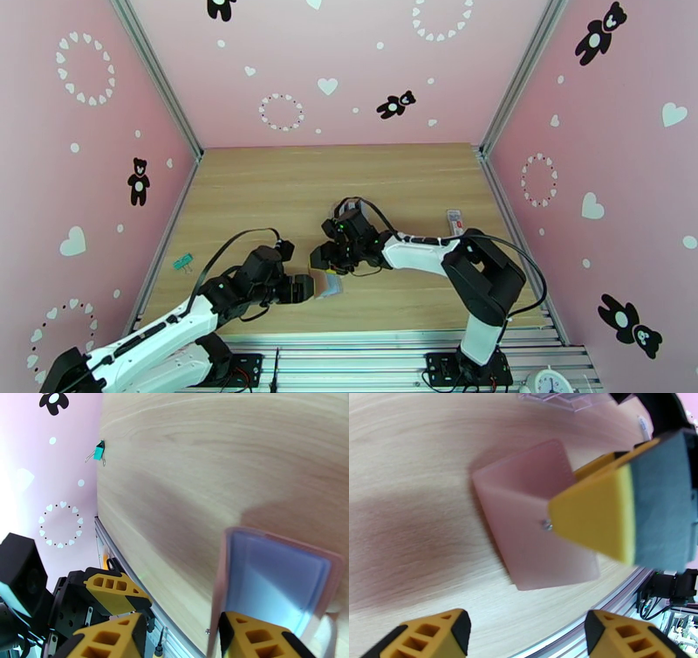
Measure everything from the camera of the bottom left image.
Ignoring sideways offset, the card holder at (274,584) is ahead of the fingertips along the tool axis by 0.020m.
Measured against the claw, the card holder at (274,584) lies right.
